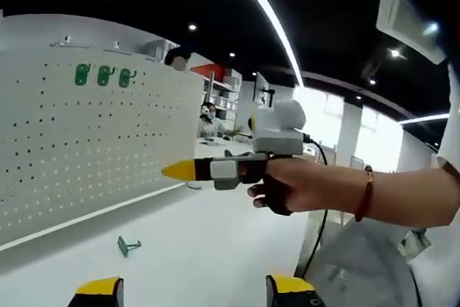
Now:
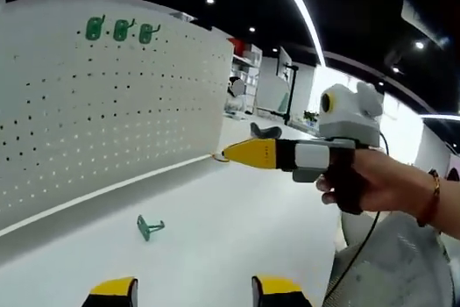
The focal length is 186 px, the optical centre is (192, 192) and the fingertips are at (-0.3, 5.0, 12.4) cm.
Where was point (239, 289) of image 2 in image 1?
[218, 298]
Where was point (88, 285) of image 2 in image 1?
[75, 287]
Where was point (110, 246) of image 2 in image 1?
[96, 262]
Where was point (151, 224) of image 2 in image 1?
[130, 243]
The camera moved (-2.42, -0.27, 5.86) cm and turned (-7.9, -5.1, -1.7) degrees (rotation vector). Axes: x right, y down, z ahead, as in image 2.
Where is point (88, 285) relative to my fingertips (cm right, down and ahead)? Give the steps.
In image 1: (75, 287)
Lens distortion: too large to triangulate
Depth ≈ 18.3 cm
Right of the camera ≈ -12.8 cm
Down from the camera ≈ 11.5 cm
From the fingertips = (right, down, depth) - fingertips = (-12.8, 11.5, 18.3) - (-0.3, 5.0, 12.4) = (-12.5, 6.5, 5.9) cm
Would the fingertips close on that exact spot? no
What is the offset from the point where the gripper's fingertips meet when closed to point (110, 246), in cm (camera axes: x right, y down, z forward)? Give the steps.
In image 1: (96, 262)
Lens distortion: too large to triangulate
Depth ≈ 24.2 cm
Right of the camera ≈ -11.7 cm
Down from the camera ≈ 7.9 cm
From the fingertips = (right, down, depth) - fingertips = (-11.7, 7.9, 24.2) - (-0.3, 5.0, 12.4) = (-11.4, 2.9, 11.8) cm
Would the fingertips close on that exact spot? no
